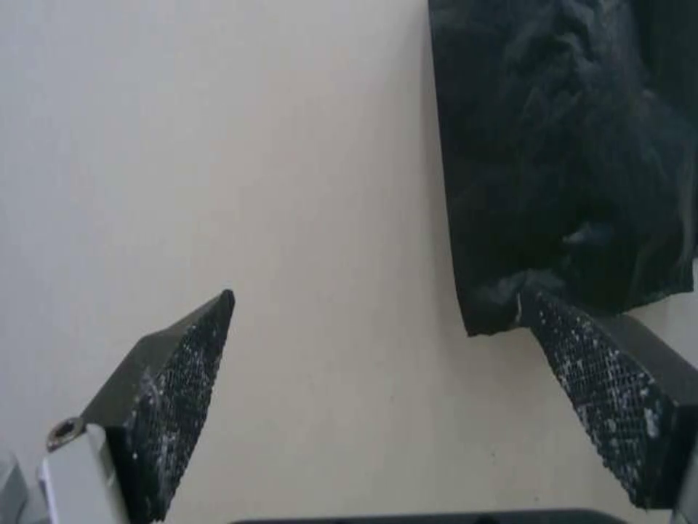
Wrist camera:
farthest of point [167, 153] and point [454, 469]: point [454, 469]
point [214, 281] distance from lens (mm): 441
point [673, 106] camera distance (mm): 360
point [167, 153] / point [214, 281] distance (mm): 124
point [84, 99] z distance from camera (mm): 388
